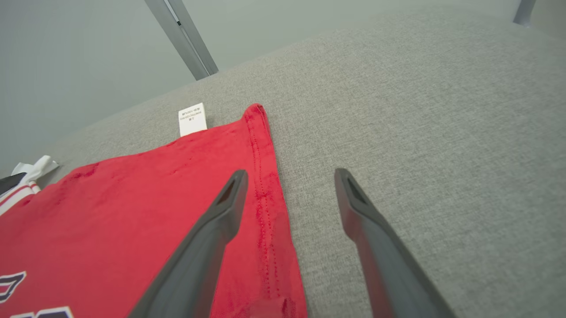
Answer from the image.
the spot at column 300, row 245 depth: 12.3 cm
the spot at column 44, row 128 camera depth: 56.7 cm
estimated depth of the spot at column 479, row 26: 22.3 cm
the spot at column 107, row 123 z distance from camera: 30.7 cm
